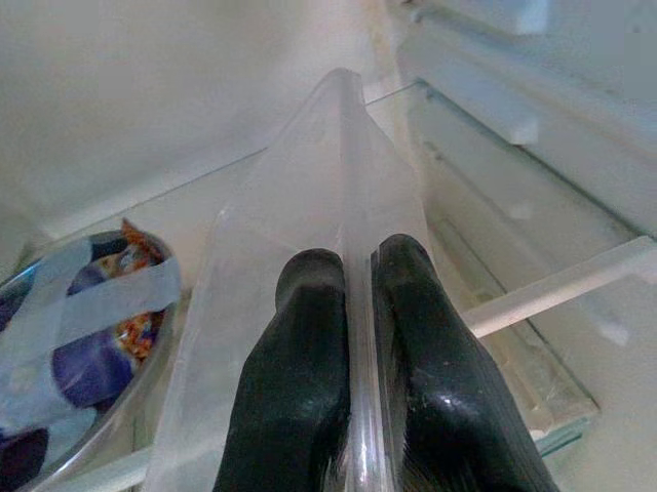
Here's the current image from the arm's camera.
depth from camera for the spot at (594, 218)
(A) 9.3 cm
(B) 36.0 cm
(C) 18.3 cm
C
Range to the spot at (597, 415)?
(A) 43.8 cm
(B) 25.1 cm
B
what depth is the spot at (514, 117) at
(A) 14.7 cm
(B) 21.3 cm
B
distance camera the spot at (653, 255)
(A) 27.7 cm
(B) 48.4 cm
(C) 84.4 cm
(D) 15.9 cm
D
Tell me how far into the scene the spot at (601, 107) sits, measured from the camera.
(A) 15.7 cm
(B) 33.0 cm
A
Check whether the spot at (574, 376) lies at a greater depth than the spot at (621, 135).
(A) No
(B) Yes
B
how far between the spot at (621, 135) and the spot at (597, 415)
(A) 18.3 cm
(B) 9.4 cm
(C) 35.8 cm
A
